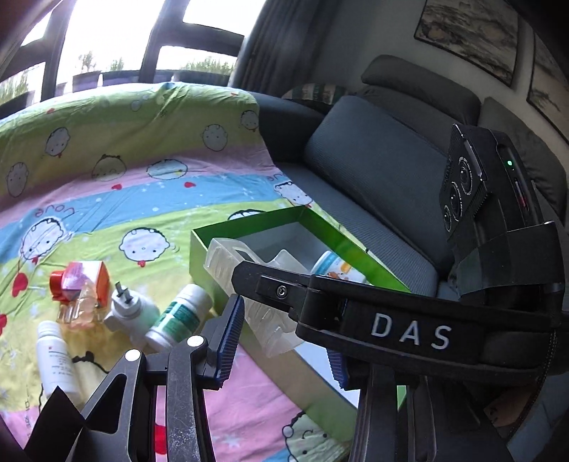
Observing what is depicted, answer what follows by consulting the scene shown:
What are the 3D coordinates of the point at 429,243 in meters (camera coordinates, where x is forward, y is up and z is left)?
(0.574, 0.000, -0.460)

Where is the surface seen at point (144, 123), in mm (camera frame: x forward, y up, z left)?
(415, 303, 349)

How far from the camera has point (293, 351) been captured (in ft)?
0.50

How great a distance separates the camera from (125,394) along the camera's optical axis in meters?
0.04

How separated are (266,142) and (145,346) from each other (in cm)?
67.4

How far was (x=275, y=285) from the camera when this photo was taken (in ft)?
0.29

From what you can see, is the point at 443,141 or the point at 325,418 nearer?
the point at 325,418

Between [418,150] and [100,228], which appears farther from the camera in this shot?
[418,150]

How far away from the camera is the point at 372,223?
0.61 meters

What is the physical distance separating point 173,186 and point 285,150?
18.38 inches

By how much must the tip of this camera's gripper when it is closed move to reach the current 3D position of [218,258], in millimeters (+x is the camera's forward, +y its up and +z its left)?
(2, 26, 39)

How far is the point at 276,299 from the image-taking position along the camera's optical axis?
0.09 metres

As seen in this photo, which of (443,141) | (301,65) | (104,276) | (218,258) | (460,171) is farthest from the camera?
(301,65)

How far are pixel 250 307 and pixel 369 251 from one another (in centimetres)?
39.1

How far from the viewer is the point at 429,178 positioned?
56.6 cm

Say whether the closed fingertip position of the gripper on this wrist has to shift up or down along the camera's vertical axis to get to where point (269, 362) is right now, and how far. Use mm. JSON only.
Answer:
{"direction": "down", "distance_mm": 76}

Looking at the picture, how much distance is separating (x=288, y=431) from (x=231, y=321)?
164 millimetres

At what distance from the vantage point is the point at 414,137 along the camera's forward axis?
1.968ft

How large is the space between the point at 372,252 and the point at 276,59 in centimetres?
112.2

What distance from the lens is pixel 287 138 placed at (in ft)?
2.38

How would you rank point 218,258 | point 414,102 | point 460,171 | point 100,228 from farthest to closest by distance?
point 414,102 → point 100,228 → point 218,258 → point 460,171

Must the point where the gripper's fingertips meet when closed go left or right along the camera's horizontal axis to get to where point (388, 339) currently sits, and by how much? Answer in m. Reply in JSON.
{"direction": "right", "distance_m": 0.023}

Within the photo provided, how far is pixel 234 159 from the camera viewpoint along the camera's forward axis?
1.845 ft

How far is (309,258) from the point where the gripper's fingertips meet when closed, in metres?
0.24

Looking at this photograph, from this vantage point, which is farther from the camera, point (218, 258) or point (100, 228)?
point (100, 228)

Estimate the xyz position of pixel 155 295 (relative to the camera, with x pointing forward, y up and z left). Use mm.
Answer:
(229, -63, 153)

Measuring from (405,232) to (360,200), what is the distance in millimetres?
180
